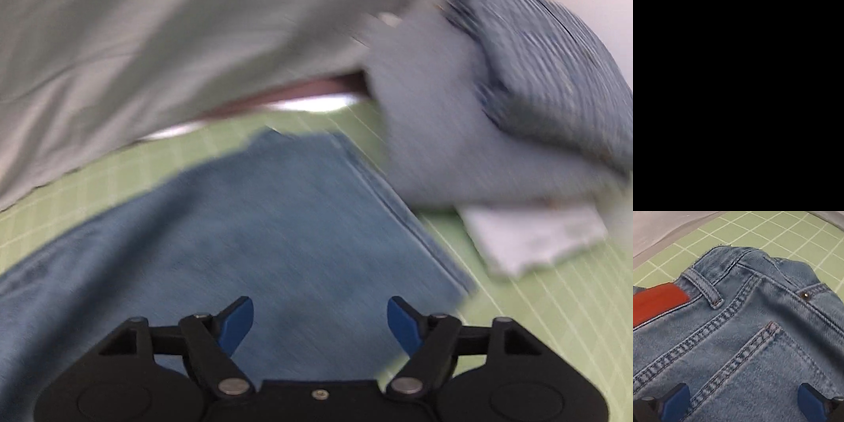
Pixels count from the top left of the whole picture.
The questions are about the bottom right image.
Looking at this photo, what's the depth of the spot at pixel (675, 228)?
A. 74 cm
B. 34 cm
B
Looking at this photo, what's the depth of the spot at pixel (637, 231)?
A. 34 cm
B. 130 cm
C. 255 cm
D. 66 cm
A
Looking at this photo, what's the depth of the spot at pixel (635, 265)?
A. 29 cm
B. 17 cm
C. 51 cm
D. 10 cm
A
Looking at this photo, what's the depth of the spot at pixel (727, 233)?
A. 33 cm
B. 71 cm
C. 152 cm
A
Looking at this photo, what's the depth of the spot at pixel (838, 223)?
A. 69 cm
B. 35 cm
B
